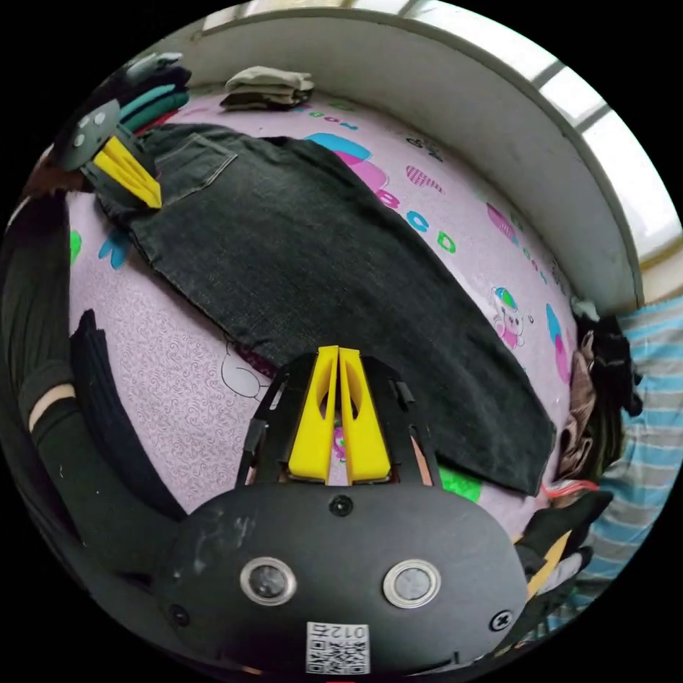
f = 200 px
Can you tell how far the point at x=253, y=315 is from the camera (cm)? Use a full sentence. The range from the camera to the point at x=253, y=315 is 21.0cm.
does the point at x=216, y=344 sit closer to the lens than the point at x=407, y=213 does yes
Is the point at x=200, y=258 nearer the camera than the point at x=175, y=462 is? no
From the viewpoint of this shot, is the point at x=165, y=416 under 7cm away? no
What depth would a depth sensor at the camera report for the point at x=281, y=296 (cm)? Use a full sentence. The estimated depth of the point at x=281, y=296 from the camera is 22.3cm.
